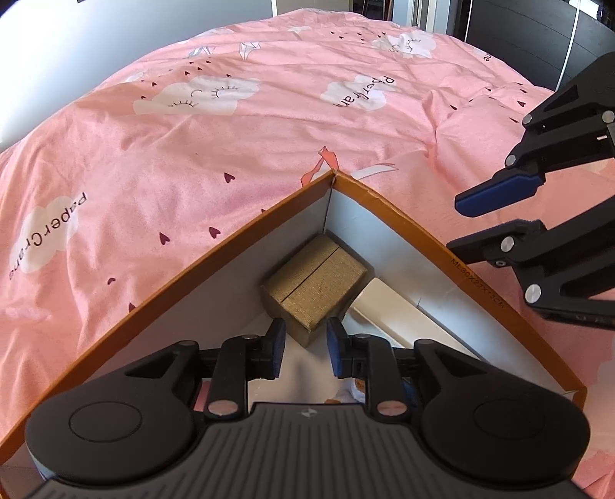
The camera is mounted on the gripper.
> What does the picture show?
A black gripper is over an open box with a white interior and a few items inside, set on pink fabric printed with clouds and small hearts.
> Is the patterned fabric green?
No, it's pink.
> Which object, the spot at pixel <447, 40> or the spot at pixel <288, 356>, has more distance to the camera?
spot at pixel <447, 40>
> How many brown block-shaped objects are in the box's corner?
There is one brown block-shaped object in the corner.
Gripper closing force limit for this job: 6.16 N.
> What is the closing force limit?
The closing force limit is 6.16 N.
